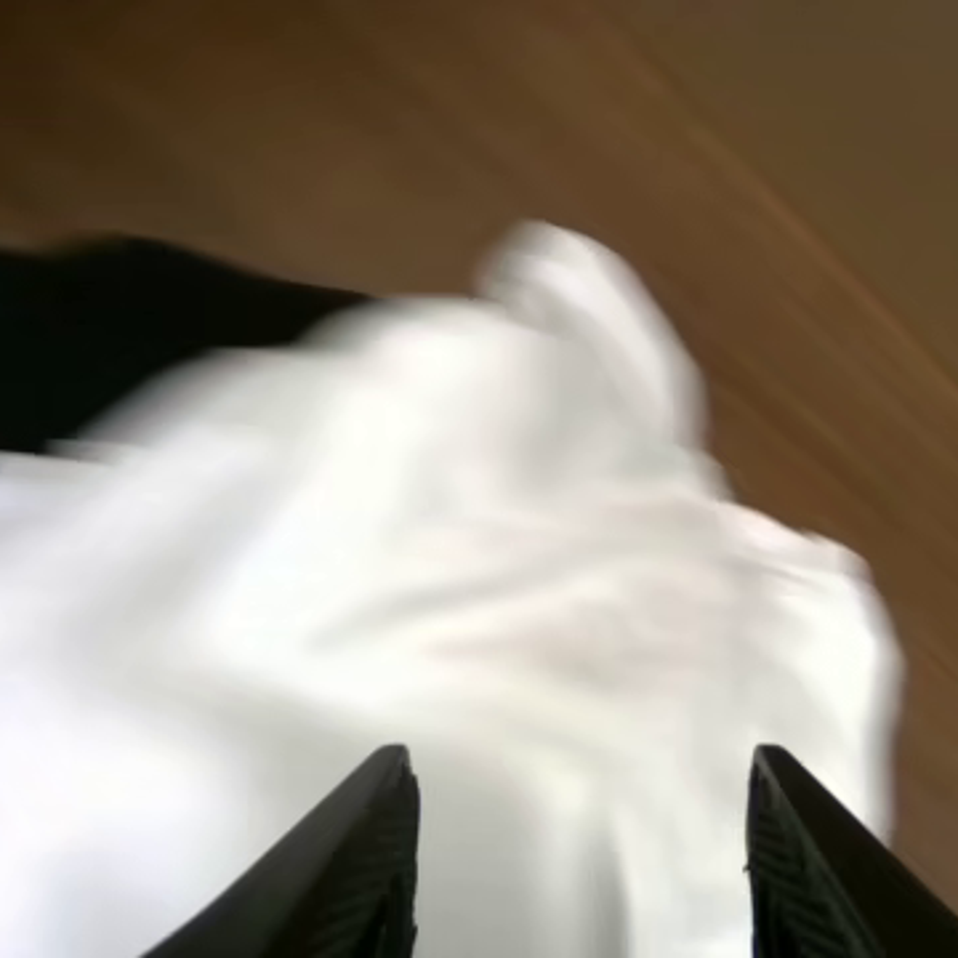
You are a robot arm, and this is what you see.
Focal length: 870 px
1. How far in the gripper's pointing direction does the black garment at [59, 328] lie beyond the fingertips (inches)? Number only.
7.9
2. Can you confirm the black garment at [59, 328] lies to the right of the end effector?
No.
